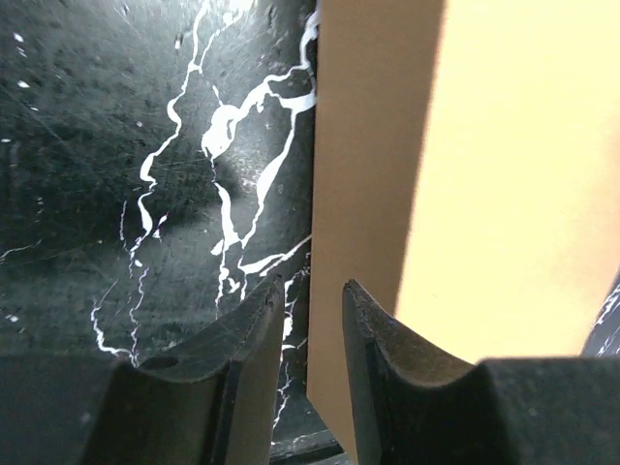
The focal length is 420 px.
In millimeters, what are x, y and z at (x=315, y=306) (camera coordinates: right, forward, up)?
(3, 213, -38)

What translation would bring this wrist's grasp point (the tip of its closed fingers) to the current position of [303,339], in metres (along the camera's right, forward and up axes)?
(-0.004, 0.083, -0.040)

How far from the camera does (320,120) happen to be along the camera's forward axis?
0.555 feet

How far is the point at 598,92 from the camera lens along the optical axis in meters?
0.155

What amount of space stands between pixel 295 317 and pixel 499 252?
0.106 m

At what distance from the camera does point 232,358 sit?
3.05 inches

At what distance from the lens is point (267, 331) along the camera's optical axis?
0.329ft

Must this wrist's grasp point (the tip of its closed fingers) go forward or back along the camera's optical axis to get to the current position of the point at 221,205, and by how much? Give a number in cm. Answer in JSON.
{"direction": "forward", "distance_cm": 2.1}

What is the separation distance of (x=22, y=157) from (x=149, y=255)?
0.054 meters

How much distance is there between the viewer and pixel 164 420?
44 millimetres

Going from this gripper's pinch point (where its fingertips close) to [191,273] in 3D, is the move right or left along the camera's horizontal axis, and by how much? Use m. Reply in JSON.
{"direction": "left", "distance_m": 0.051}

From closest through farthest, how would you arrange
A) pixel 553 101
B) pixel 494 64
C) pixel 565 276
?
pixel 494 64 < pixel 553 101 < pixel 565 276

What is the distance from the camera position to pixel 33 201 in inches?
5.35

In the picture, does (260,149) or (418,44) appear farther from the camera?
(260,149)

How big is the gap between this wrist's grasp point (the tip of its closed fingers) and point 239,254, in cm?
4.9

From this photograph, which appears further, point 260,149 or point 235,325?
point 260,149

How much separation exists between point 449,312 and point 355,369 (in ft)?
0.289

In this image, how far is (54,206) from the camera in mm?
140

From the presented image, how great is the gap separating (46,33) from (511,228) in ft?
0.564

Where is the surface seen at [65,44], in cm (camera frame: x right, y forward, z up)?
(-7.1, 12.2, 5.5)

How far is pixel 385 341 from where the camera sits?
0.087m

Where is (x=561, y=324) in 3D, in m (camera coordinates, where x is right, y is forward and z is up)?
(0.149, 0.243, -0.054)

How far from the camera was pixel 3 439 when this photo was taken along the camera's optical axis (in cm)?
3.0

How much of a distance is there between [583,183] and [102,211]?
0.646 ft

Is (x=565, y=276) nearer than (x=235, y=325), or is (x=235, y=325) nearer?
(x=235, y=325)

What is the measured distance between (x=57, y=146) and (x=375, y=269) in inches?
4.55

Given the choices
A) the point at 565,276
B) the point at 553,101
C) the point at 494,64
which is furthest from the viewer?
the point at 565,276
